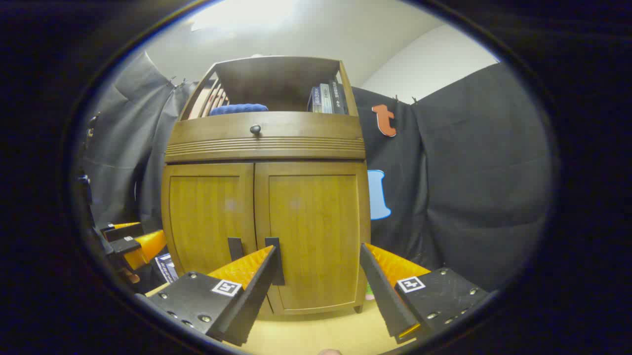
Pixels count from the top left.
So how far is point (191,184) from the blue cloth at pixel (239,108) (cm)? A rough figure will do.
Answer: approximately 28 cm
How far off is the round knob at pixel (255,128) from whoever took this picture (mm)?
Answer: approximately 334 mm
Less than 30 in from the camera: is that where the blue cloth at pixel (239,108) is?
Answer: yes
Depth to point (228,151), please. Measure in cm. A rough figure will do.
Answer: approximately 33 cm
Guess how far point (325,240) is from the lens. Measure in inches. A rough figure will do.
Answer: approximately 14 in
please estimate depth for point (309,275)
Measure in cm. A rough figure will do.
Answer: approximately 32 cm
